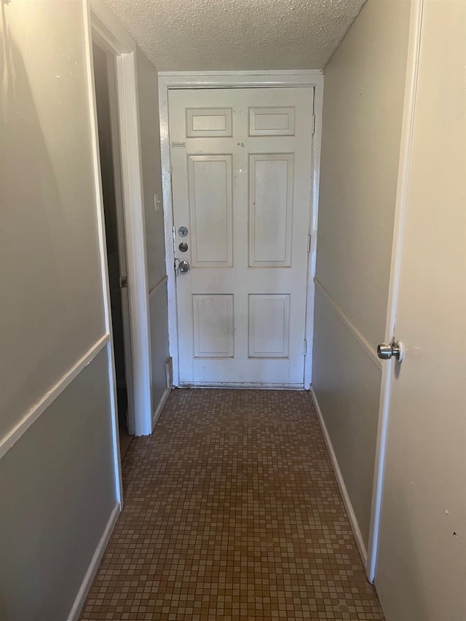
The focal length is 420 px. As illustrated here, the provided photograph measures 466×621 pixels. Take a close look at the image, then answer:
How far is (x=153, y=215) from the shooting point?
2.54 meters

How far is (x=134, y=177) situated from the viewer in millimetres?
2160

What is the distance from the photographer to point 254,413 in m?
2.73

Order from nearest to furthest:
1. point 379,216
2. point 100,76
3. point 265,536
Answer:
point 379,216 < point 265,536 < point 100,76

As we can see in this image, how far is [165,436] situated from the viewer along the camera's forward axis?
8.13 feet

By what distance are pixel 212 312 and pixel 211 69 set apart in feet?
4.99

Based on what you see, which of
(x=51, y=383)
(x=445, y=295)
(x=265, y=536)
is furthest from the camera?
(x=265, y=536)

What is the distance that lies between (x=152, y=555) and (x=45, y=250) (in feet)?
4.10

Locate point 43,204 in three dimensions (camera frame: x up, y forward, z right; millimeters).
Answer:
(285, 1143, -512)

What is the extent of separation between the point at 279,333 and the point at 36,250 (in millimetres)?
2080

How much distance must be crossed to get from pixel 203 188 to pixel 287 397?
153 cm

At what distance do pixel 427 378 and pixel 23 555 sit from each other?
1.10m

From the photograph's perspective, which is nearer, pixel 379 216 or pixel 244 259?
pixel 379 216

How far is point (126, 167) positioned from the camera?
7.07 ft

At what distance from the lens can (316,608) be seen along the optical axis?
1437 millimetres

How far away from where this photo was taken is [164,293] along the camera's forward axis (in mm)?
2840

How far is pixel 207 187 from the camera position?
9.03 feet

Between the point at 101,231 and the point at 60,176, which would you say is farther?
the point at 101,231

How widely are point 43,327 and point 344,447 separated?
57.0 inches

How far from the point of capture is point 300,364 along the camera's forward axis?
3033 mm

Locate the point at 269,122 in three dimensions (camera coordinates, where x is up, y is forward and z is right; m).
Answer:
(1.17, 2.64, 0.23)

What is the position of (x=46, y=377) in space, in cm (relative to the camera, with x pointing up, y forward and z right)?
(-19, 117, -52)
